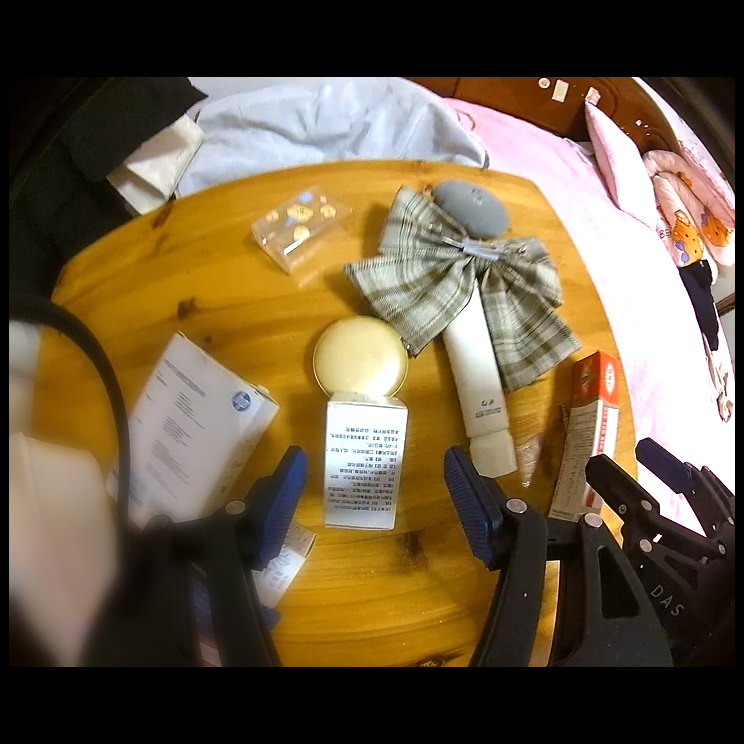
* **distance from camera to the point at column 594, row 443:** 16 centimetres.
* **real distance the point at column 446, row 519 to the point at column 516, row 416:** 10 centimetres.
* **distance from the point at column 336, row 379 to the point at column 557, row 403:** 19 centimetres.
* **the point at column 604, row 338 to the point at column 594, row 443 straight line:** 15 centimetres.
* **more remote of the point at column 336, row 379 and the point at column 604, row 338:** The point at column 604, row 338.
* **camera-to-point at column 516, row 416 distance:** 21 centimetres.
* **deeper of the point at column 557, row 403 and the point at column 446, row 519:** The point at column 557, row 403.
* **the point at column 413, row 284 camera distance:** 19 centimetres.
